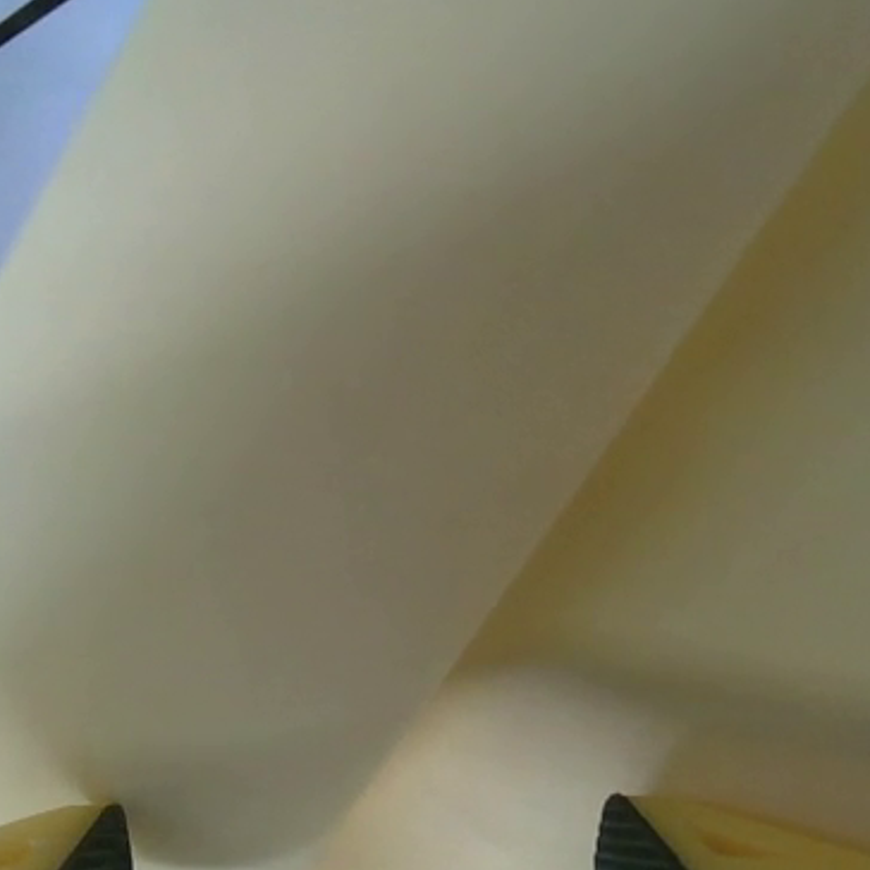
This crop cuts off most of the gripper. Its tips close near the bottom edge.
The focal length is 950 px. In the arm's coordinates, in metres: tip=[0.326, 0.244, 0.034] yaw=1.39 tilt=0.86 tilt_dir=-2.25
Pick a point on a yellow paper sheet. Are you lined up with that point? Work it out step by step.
Yellow paper sheet: pixel (847, 510)
Spot straight below the gripper: (500, 787)
Offset right in the image ≈ 0.036 m
Offset up in the image ≈ 0.034 m
Image right, in the arm's axes = (cos(yaw), sin(yaw)) = (cos(1.39), sin(1.39)) = (0.180, 0.984)
Image up, in the arm's axes = (-sin(yaw), cos(yaw)) = (-0.984, 0.180)
Move = offset right × image right + offset up × image up = 0.036 × (0.180, 0.984) + 0.034 × (-0.984, 0.180) = (-0.027, 0.042) m
Goal = tip + move = (0.326, 0.244) + (-0.027, 0.042) = (0.299, 0.286) m
Distance to move = √((-0.027)² + 0.042²) = 0.050 m
Lined up (within 0.02 m)? 0.050 ≥ 0.02, so no
